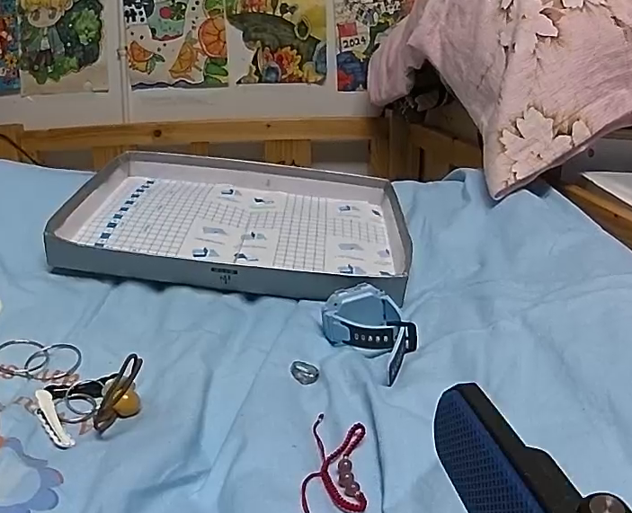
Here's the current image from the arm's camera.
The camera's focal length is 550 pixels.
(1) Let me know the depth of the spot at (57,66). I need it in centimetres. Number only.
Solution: 129.7
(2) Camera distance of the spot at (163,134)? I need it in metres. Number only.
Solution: 1.349
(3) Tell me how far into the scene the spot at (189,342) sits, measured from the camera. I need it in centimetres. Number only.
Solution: 41.8
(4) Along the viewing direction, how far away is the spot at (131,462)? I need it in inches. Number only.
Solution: 10.7
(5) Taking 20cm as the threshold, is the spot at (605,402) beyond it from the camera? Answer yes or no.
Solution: Yes
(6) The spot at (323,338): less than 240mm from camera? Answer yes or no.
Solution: No
